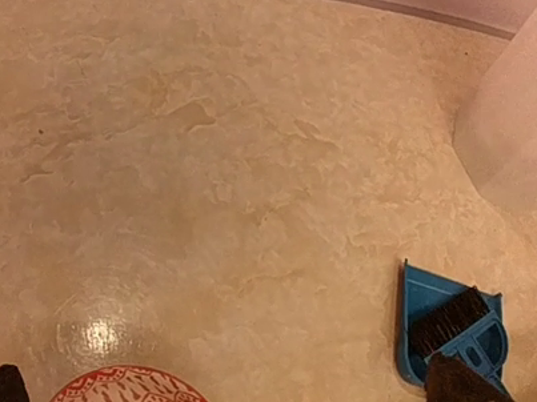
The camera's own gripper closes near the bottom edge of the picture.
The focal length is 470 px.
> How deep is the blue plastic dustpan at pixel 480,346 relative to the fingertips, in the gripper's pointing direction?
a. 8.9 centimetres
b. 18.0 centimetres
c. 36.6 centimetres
b
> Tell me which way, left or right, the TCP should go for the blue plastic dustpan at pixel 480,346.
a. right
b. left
a
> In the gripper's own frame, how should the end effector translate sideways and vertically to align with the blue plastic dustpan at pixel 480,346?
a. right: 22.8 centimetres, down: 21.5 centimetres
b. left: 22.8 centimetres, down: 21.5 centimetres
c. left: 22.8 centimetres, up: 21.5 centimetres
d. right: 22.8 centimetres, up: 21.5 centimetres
a
